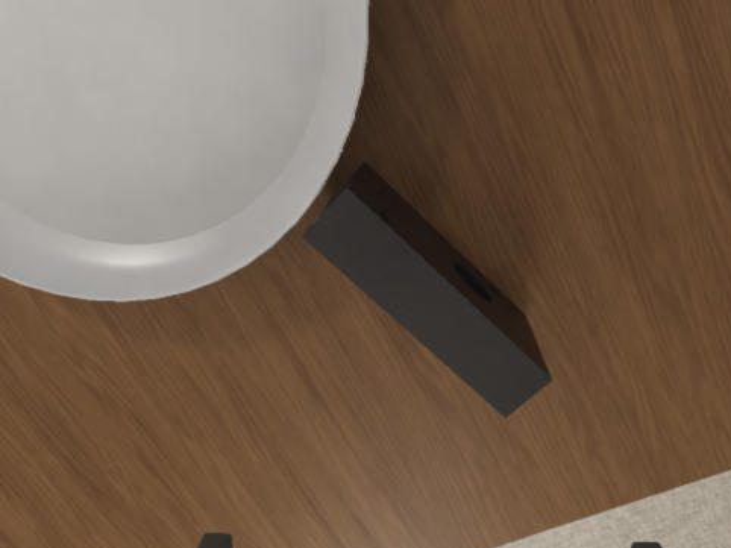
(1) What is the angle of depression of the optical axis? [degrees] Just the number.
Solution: 70
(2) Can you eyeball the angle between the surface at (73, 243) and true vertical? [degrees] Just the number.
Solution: 63
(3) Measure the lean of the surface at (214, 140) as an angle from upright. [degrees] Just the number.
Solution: 90
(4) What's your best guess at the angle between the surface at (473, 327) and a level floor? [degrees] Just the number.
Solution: 0
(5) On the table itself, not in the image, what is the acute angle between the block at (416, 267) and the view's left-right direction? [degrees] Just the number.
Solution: 42
